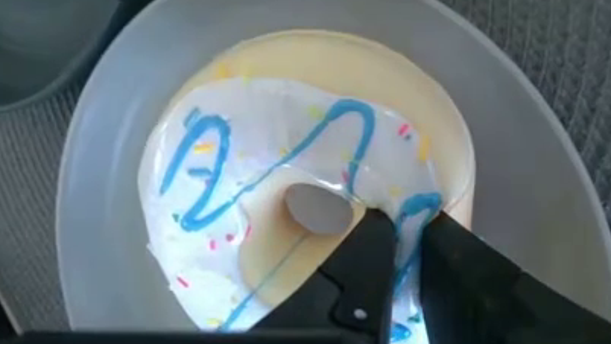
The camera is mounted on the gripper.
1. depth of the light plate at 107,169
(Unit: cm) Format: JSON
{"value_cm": 20.5}
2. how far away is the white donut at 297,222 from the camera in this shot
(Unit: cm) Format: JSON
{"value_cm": 12.1}
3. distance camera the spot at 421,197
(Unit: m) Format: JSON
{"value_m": 0.103}
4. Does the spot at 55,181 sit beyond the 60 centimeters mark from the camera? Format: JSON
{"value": false}
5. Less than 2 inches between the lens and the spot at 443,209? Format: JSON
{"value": false}
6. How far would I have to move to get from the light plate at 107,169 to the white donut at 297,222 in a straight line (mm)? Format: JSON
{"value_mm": 114}
